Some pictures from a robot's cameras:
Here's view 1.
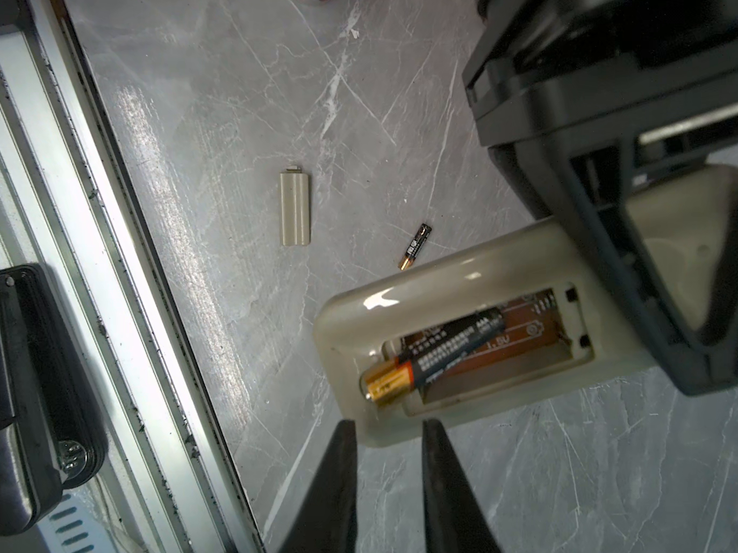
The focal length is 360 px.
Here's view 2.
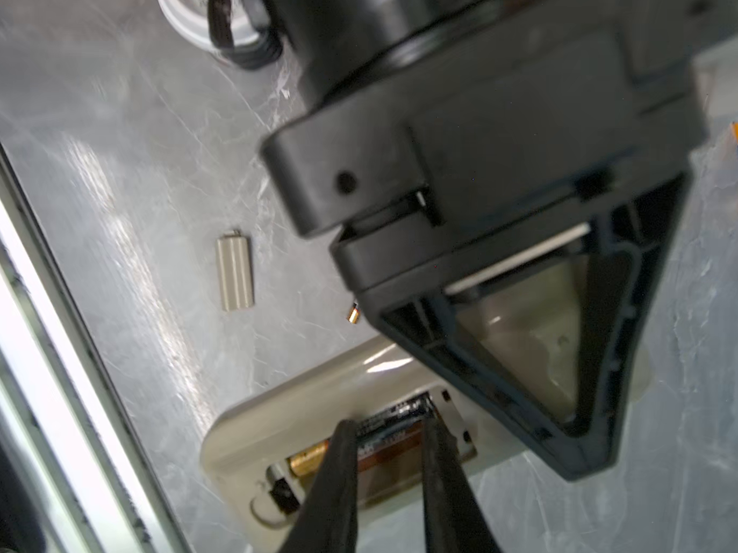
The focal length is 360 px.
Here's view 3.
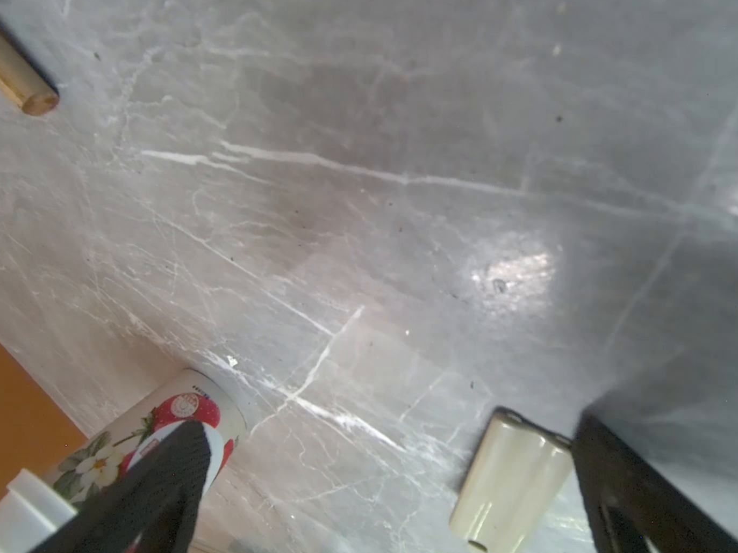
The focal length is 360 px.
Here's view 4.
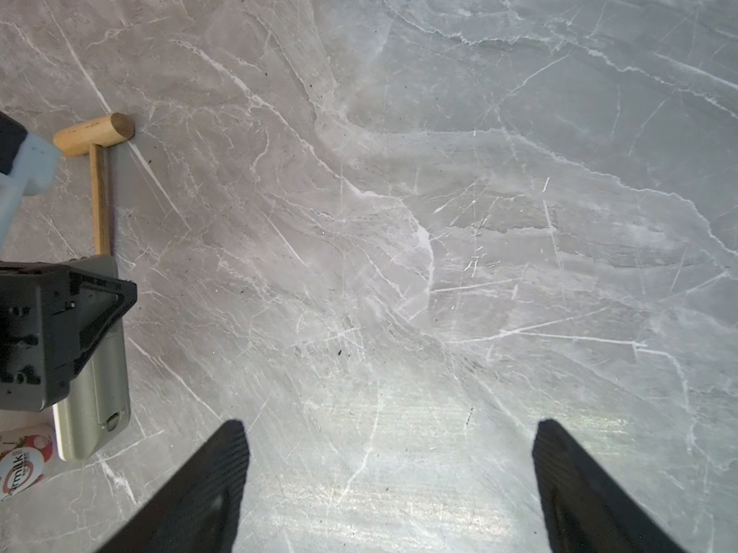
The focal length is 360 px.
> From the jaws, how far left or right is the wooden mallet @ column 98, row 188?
Left by 300 mm
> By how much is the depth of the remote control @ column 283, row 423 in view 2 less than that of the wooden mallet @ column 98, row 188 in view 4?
269 mm
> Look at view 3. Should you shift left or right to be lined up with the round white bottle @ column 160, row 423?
Left
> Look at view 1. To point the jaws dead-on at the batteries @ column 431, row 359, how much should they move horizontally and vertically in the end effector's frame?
Right by 11 mm, then up by 14 mm
